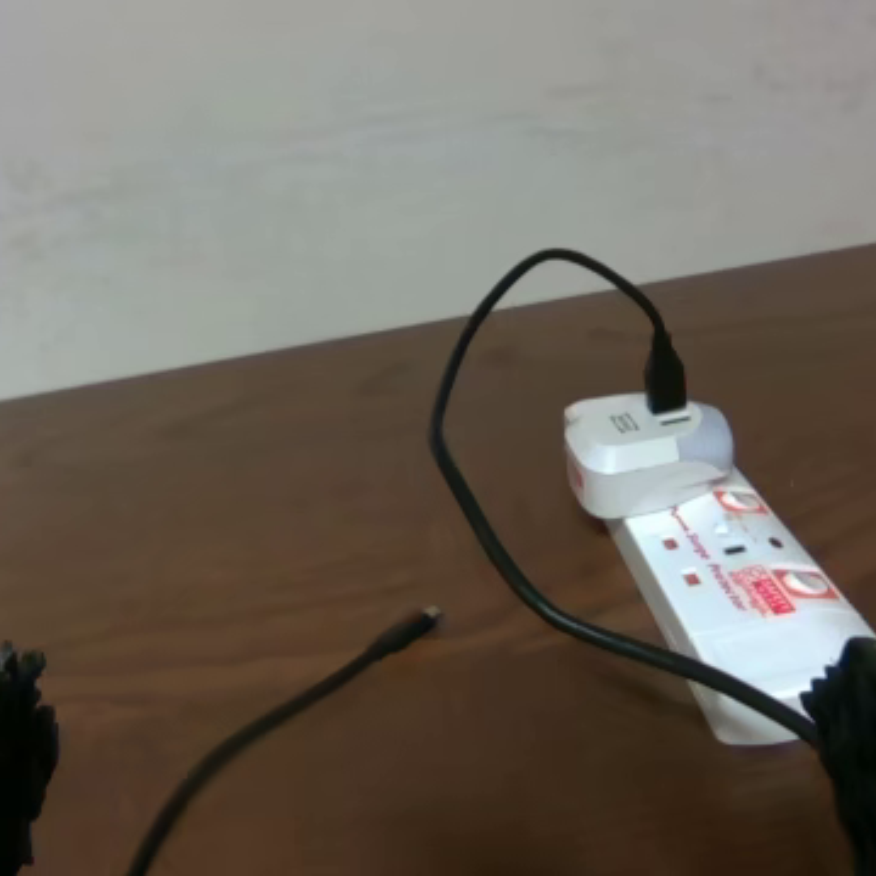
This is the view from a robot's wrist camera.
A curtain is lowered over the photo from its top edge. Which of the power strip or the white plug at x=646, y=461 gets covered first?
the white plug
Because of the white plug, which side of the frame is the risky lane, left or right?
right
